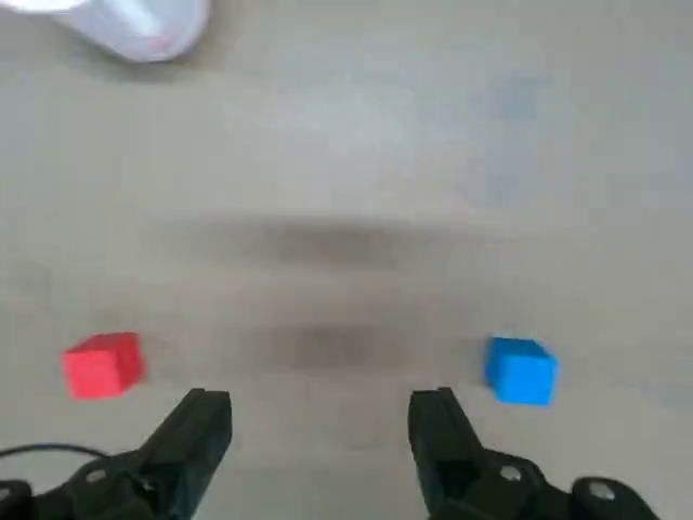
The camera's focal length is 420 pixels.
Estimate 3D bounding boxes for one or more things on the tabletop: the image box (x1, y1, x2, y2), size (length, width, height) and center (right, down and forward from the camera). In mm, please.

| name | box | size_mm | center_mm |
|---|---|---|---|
| blue cube | [485, 337, 558, 405] | [38, 37, 36] | [122, 77, 297] |
| red cube | [63, 333, 143, 399] | [38, 37, 35] | [-172, 73, 300] |

